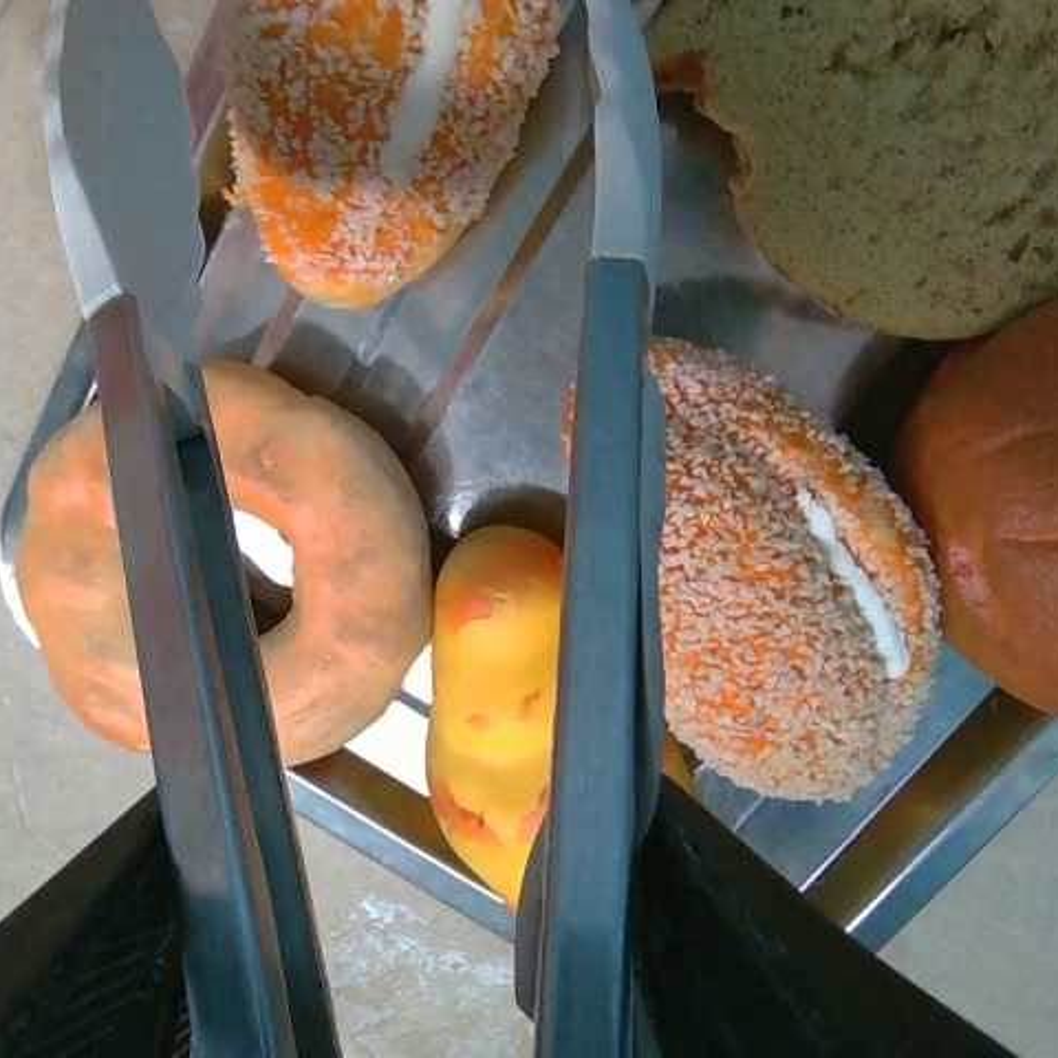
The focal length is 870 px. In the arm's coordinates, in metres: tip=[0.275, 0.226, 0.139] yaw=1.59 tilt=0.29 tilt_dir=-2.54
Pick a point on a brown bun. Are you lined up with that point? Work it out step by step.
Brown bun: pixel (1019, 532)
Going straight down, the gripper lands at: (493, 548)
Gap right in the image ≈ 0.099 m
Gap up in the image ≈ 0.013 m
Image right, in the arm's axes = (cos(yaw), sin(yaw)) = (cos(1.59), sin(1.59)) = (-0.019, 1.000)
Image up, in the arm's axes = (-sin(yaw), cos(yaw)) = (-1.000, -0.019)
Move = gap right * image right + gap up * image up = 0.099 * (-0.019, 1.000) + 0.013 * (-1.000, -0.019) = (-0.015, 0.099) m
Goal = tip + move = (0.275, 0.226) + (-0.015, 0.099) = (0.260, 0.325) m
Length of the move = sqrt((-0.015)^2 + 0.099^2) = 0.100 m
Lined up (within 0.02 m)? 0.100 >= 0.02, so no
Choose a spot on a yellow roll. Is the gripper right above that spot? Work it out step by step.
Yellow roll: pixel (494, 686)
Going straight down, the gripper lands at: (493, 548)
Gap right in the image ≈ 0.002 m
Gap up in the image ≈ -0.029 m
Image right, in the arm's axes = (cos(yaw), sin(yaw)) = (cos(1.59), sin(1.59)) = (-0.019, 1.000)
Image up, in the arm's axes = (-sin(yaw), cos(yaw)) = (-1.000, -0.019)
Move = gap right * image right + gap up * image up = 0.002 * (-0.019, 1.000) + (-0.029) * (-1.000, -0.019) = (0.029, 0.003) m
Goal = tip + move = (0.275, 0.226) + (0.029, 0.003) = (0.304, 0.229) m
Length of the move = sqrt(0.029^2 + 0.003^2) = 0.029 m
Lined up (within 0.02 m)? 0.029 >= 0.02, so no
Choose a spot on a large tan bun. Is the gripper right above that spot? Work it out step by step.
Large tan bun: pixel (909, 155)
Going straight down, the gripper lands at: (493, 548)
Gap right in the image ≈ 0.080 m
Gap up in the image ≈ 0.081 m
Image right, in the arm's axes = (cos(yaw), sin(yaw)) = (cos(1.59), sin(1.59)) = (-0.019, 1.000)
Image up, in the arm's axes = (-sin(yaw), cos(yaw)) = (-1.000, -0.019)
Move = gap right * image right + gap up * image up = 0.080 * (-0.019, 1.000) + 0.081 * (-1.000, -0.019) = (-0.083, 0.078) m
Goal = tip + move = (0.275, 0.226) + (-0.083, 0.078) = (0.192, 0.304) m
Length of the move = sqrt((-0.083)^2 + 0.078^2) = 0.114 m
Lined up (within 0.02 m)? 0.114 >= 0.02, so no
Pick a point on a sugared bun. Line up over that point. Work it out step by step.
Sugared bun: pixel (369, 133)
Going straight down, the gripper lands at: (493, 548)
Gap right in the image ≈ -0.020 m
Gap up in the image ≈ 0.086 m
Image right, in the arm's axes = (cos(yaw), sin(yaw)) = (cos(1.59), sin(1.59)) = (-0.019, 1.000)
Image up, in the arm's axes = (-sin(yaw), cos(yaw)) = (-1.000, -0.019)
Move = gap right * image right + gap up * image up = -0.020 * (-0.019, 1.000) + 0.086 * (-1.000, -0.019) = (-0.086, -0.022) m
Goal = tip + move = (0.275, 0.226) + (-0.086, -0.022) = (0.189, 0.204) m
Length of the move = sqrt((-0.086)^2 + (-0.022)^2) = 0.089 m
Lined up before the move (within 0.02 m)? 0.089 >= 0.02, so no
